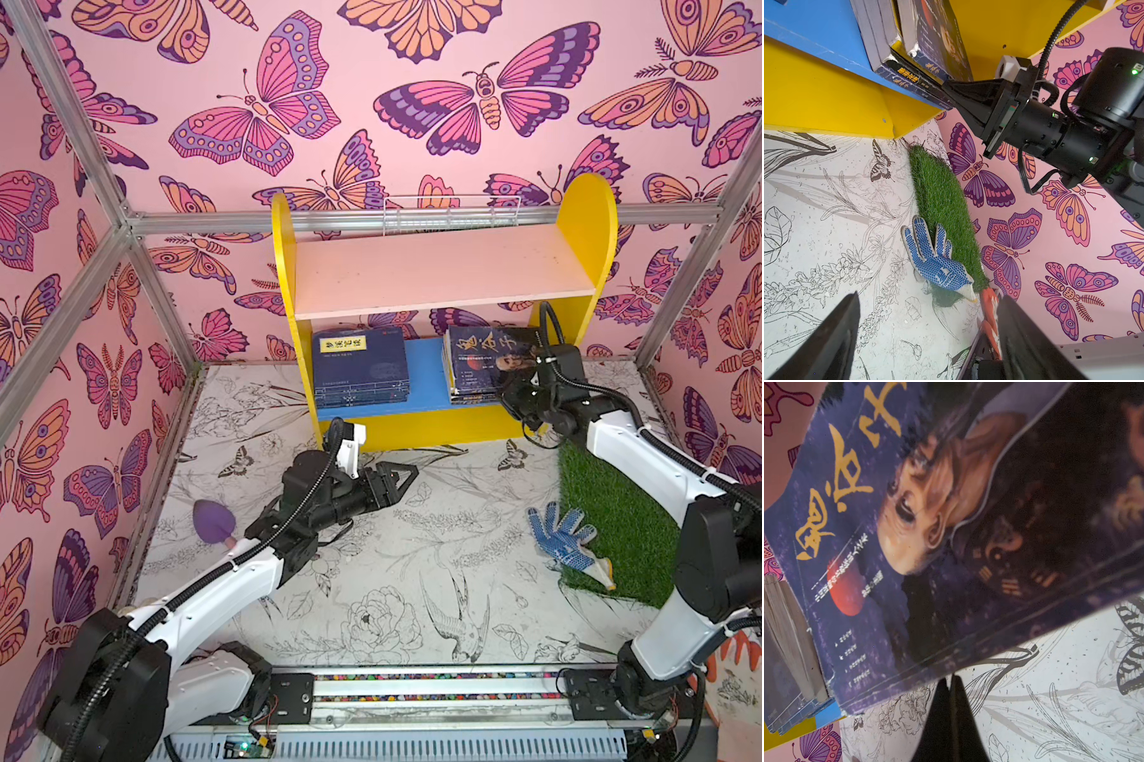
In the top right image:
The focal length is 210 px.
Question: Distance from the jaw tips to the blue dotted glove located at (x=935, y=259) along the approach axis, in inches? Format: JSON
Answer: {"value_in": 9.7}

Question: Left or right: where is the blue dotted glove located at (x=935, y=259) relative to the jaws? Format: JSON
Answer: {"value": "right"}

